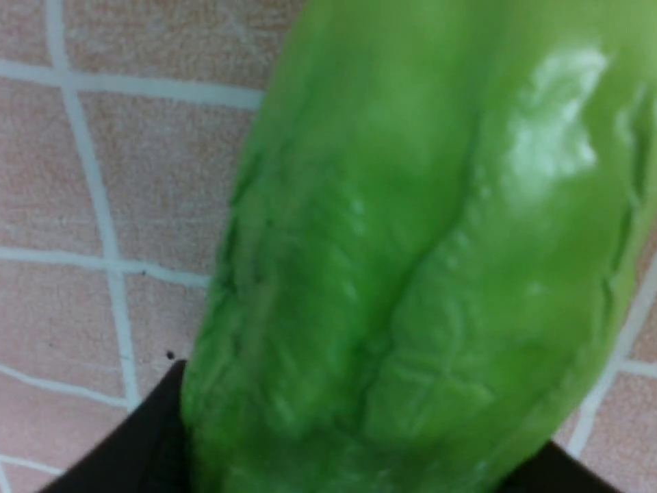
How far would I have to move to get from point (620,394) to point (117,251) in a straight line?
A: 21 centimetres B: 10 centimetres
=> B
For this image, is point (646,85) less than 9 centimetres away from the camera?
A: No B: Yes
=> B
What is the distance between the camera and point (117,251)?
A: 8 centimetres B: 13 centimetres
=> B
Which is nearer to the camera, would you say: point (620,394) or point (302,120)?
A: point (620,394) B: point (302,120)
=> B
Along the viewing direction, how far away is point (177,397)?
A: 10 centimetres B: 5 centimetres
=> A
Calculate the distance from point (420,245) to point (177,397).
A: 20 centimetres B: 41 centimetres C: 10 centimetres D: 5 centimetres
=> D
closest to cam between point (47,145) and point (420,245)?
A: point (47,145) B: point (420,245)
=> B
